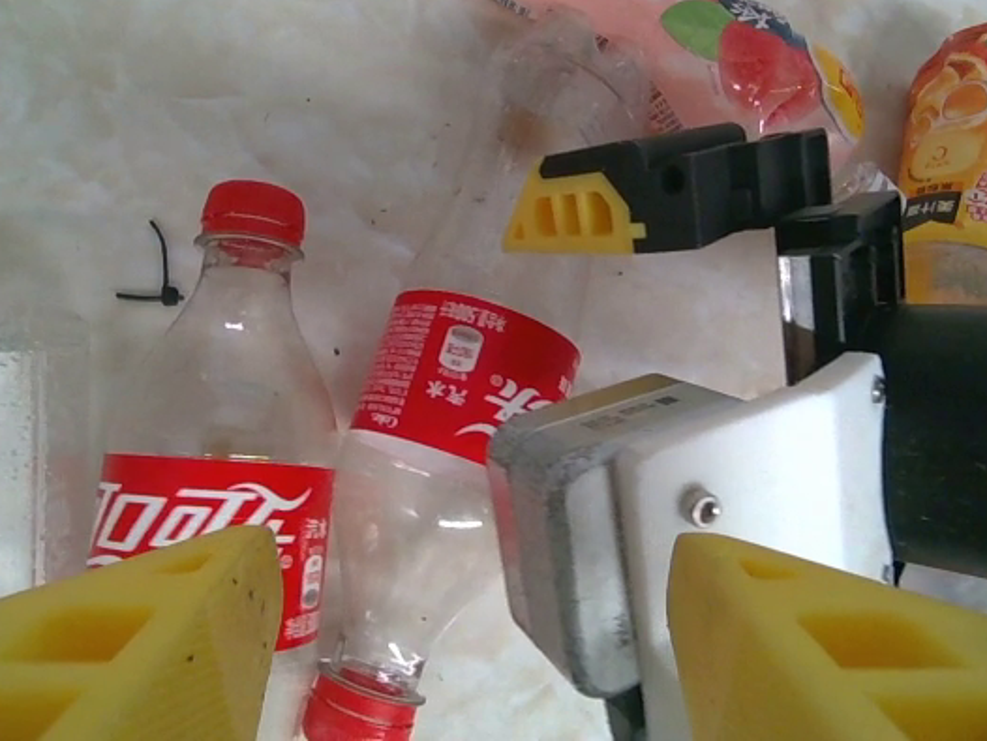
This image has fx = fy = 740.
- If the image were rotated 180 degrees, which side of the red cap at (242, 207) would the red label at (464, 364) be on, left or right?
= left
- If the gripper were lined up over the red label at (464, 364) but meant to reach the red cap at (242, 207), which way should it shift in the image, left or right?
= left
